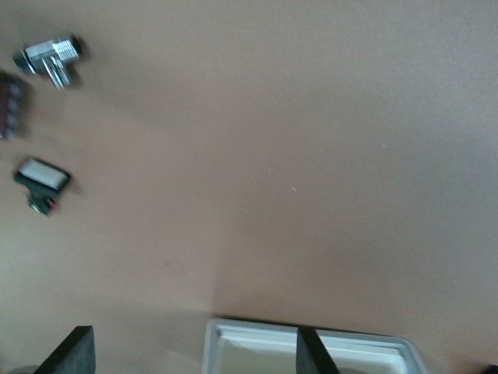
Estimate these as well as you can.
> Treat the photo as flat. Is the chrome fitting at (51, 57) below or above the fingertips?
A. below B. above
B
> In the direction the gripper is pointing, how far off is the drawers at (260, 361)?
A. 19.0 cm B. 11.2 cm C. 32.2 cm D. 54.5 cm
C
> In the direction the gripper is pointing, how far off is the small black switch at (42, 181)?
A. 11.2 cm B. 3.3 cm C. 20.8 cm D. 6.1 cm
C
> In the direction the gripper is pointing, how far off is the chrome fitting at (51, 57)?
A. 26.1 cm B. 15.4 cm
B
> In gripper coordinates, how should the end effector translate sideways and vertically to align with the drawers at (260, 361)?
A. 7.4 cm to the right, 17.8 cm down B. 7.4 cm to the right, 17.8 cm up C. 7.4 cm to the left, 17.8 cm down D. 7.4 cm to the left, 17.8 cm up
A
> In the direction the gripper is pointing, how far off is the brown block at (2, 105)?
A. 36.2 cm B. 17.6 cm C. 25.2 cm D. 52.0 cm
B
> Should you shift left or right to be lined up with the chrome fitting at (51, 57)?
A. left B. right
A
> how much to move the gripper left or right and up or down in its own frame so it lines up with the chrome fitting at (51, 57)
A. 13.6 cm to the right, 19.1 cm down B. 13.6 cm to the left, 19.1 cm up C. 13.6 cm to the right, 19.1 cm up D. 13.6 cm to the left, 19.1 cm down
B
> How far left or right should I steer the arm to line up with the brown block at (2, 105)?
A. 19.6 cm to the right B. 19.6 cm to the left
B
